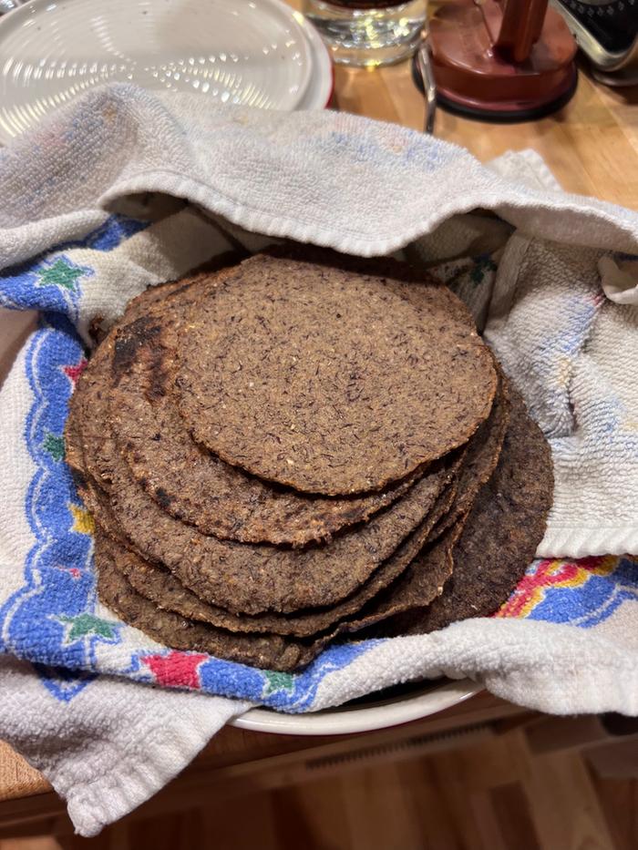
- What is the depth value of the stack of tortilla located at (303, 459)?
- 39.9 cm
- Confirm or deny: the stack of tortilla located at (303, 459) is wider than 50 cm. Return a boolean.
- false
